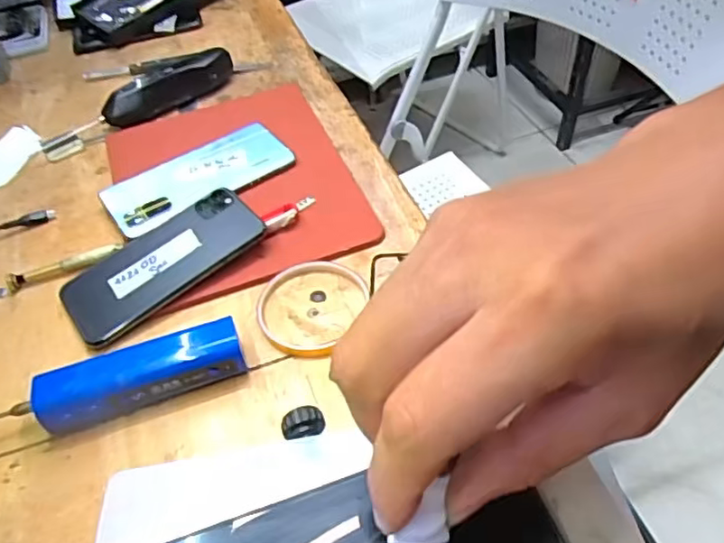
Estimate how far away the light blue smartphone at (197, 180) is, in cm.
54.5
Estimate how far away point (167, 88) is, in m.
0.617
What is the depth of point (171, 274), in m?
0.472
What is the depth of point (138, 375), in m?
0.387
